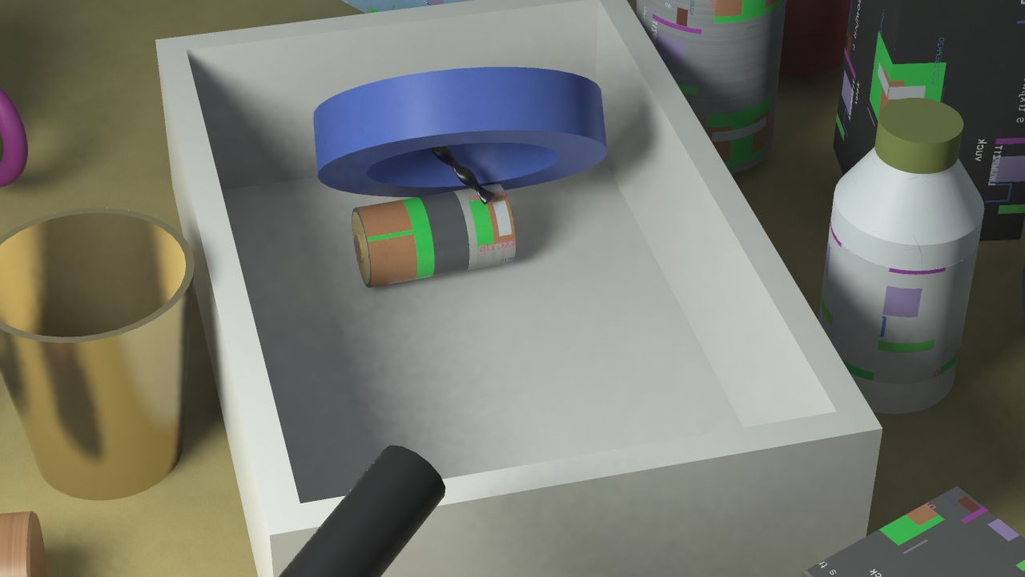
Input: How far from the camera would you say point column 931, row 316 is? Use cm. Round it.
Output: 76 centimetres
Input: Would you say point column 101, row 308 lies more than 200 centimetres from where the camera is?
Output: nope
Input: Can you tell if the cup near column 107, row 382 is closer to the camera than the battery near column 432, row 236?
Output: yep
Input: depth from camera for the bottle near column 902, row 258
Use cm. Round it.
Output: 74 centimetres
Input: What distance separates the battery near column 432, row 236 from the cup near column 107, row 382? Use cm. Round it.
Output: 17 centimetres
